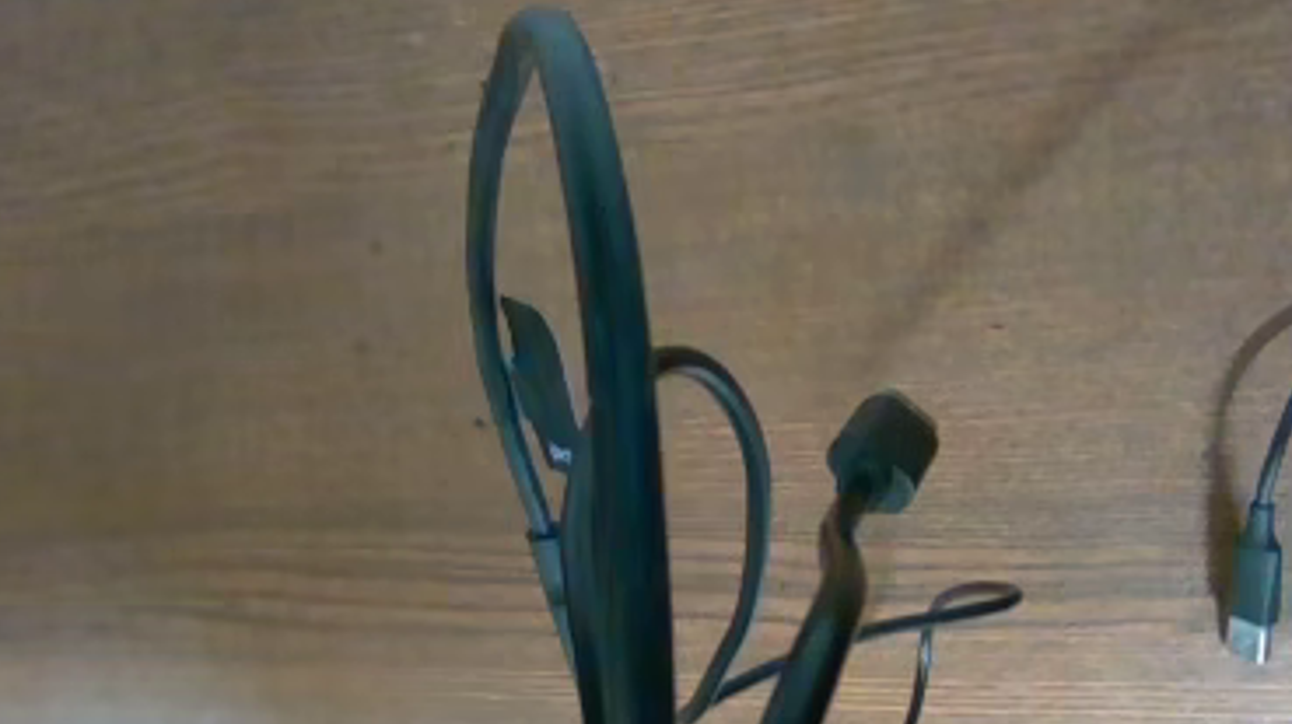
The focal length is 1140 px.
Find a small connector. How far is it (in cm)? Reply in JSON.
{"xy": [1251, 610], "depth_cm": 34.4}
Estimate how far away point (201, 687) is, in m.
0.46
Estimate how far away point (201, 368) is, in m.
0.45
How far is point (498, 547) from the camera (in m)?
0.42
